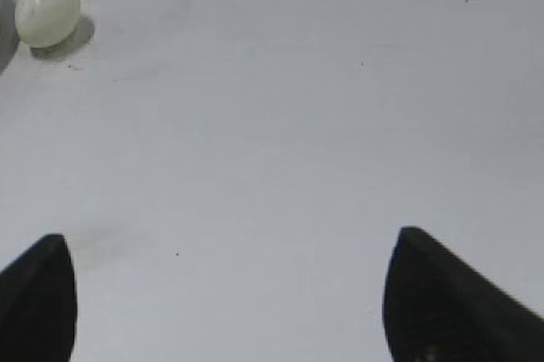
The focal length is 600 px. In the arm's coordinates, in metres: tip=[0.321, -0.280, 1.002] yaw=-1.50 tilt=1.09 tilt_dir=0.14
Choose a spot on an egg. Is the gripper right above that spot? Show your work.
Egg: pixel (48, 14)
Going straight down, the gripper lands: below the image
Gap right in the image ≈ -0.155 m
Gap up in the image ≈ 0.309 m
Image right, in the arm's axes = (cos(yaw), sin(yaw)) = (cos(-1.50), sin(-1.50)) = (0.071, -0.997)
Image up, in the arm's axes = (-sin(yaw), cos(yaw)) = (0.997, 0.071)
Move = gap right * image right + gap up * image up = -0.155 * (0.071, -0.997) + 0.309 * (0.997, 0.071) = (0.297, 0.176) m
Target = tip + move = (0.321, -0.280) + (0.297, 0.176) = (0.618, -0.104) m
Distance to move = sqrt(0.297^2 + 0.176^2) = 0.345 m
Lined up (within 0.02 m)? 0.345 >= 0.02, so no
